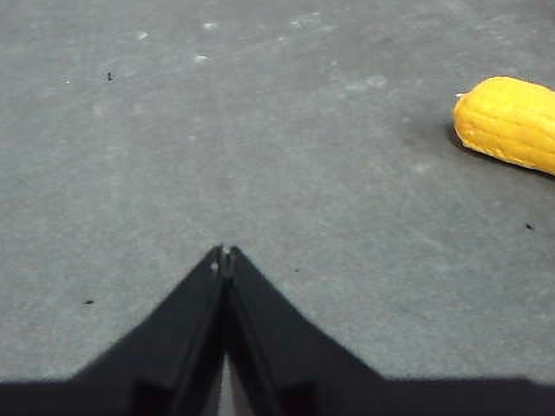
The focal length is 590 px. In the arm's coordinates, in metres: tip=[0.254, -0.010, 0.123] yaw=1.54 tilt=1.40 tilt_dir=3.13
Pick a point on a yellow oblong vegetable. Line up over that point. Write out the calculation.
Yellow oblong vegetable: pixel (530, 126)
Spot straight below the gripper: below the image
Error right in the image ≈ 0.156 m
Error up in the image ≈ 0.176 m
Image right, in the arm's axes = (cos(yaw), sin(yaw)) = (cos(1.54), sin(1.54)) = (0.031, 1.000)
Image up, in the arm's axes = (-sin(yaw), cos(yaw)) = (-1.000, 0.031)
Move = error right × image right + error up × image up = 0.156 × (0.031, 1.000) + 0.176 × (-1.000, 0.031) = (-0.171, 0.161) m
Target = tip + move = (0.254, -0.010) + (-0.171, 0.161) = (0.083, 0.151) m
Distance to move = √((-0.171)² + 0.161²) = 0.235 m
Lined up to begin with (within 0.02 m)? 0.235 ≥ 0.02, so no
